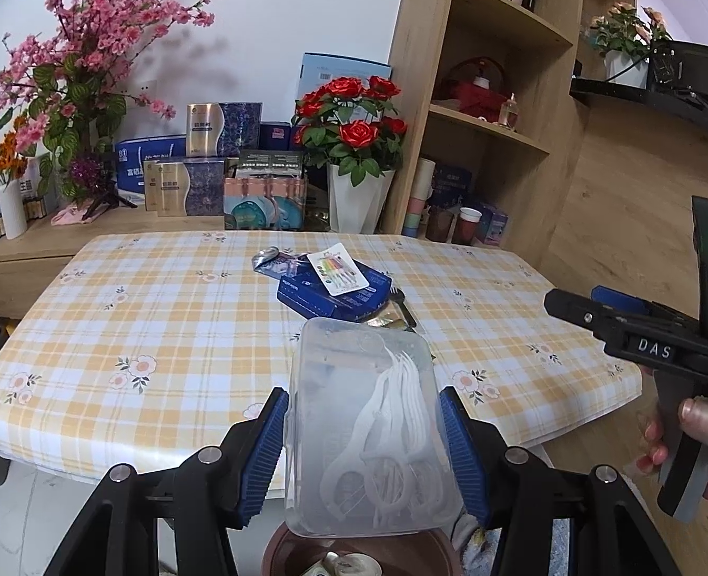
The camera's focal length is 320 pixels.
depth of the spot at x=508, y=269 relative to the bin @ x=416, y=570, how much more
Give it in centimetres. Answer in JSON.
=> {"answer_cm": 41.5}
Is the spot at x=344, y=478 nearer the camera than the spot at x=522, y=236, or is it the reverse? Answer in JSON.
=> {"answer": "spot at x=344, y=478"}
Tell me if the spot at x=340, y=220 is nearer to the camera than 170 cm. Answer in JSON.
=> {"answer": true}
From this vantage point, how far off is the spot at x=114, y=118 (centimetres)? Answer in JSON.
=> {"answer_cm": 74.8}
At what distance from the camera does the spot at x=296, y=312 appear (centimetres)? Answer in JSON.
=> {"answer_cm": 48.4}
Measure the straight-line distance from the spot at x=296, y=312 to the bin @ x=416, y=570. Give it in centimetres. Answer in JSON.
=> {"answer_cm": 48.9}
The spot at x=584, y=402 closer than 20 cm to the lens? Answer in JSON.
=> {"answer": false}
